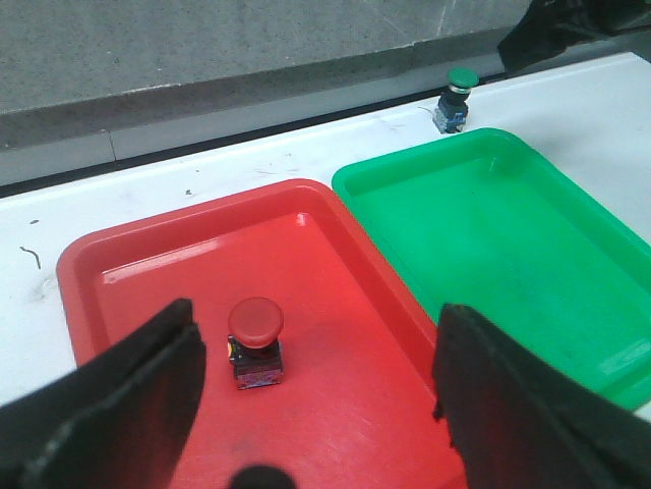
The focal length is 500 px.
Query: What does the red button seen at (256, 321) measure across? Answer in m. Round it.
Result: Approx. 0.04 m.
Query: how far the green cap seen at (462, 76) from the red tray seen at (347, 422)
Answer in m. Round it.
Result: Approx. 0.44 m.
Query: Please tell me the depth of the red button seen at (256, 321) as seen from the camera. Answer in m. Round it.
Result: Approx. 0.34 m.
